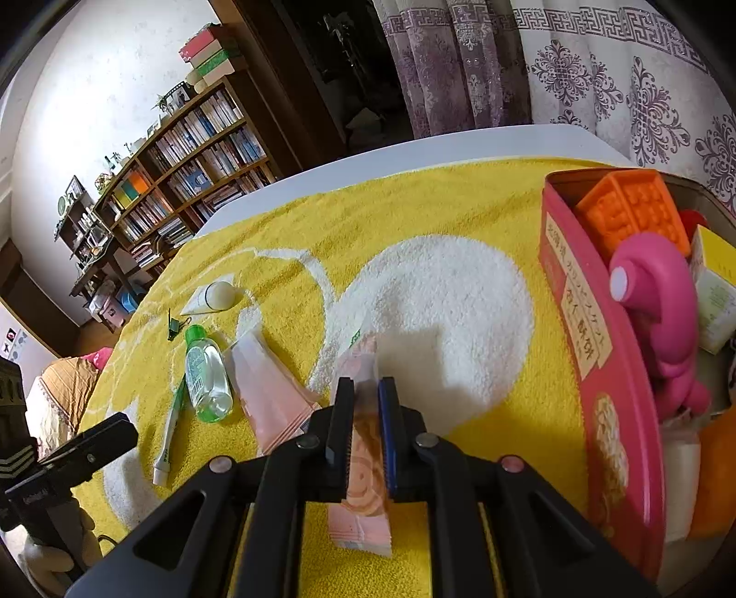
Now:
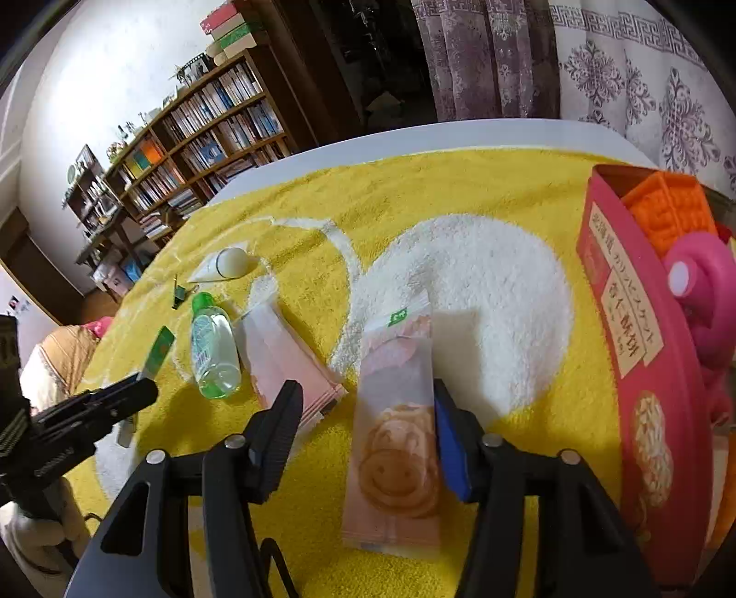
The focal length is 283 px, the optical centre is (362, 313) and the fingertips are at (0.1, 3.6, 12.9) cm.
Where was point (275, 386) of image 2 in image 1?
[261, 408]
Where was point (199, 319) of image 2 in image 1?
[192, 351]
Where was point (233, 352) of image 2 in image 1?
[224, 379]
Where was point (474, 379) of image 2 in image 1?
[435, 393]
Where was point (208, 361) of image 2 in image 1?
[202, 389]
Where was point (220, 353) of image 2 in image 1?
[212, 380]
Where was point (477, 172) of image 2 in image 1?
[444, 191]
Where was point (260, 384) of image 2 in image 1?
[249, 407]
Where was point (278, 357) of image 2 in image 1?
[263, 382]
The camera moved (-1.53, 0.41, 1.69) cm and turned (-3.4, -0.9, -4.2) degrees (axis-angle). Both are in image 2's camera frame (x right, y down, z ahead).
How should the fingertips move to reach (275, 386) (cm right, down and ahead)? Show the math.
Same point in image 1: (261, 408)
Lens distortion: too large to triangulate
Estimated depth ~ 14.1 cm
Right of the camera ~ -4.6 cm
Down from the camera ~ 3.9 cm
Offset = (right, down, depth) - fingertips = (-4.6, 3.9, 14.1) - (0.1, 3.6, 12.9) = (-4.7, 0.3, 1.2) cm
Would the fingertips close on that exact spot? maybe
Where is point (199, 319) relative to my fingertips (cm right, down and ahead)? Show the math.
Same point in image 1: (192, 351)
Lens distortion: too large to triangulate
Estimated depth ~ 18.4 cm
Right of the camera ~ -12.0 cm
Down from the camera ~ 0.5 cm
Offset = (right, down, depth) - fingertips = (-12.0, 0.5, 18.4) - (0.1, 3.6, 12.9) = (-12.1, -3.1, 5.5) cm
Would the fingertips close on that exact spot? no
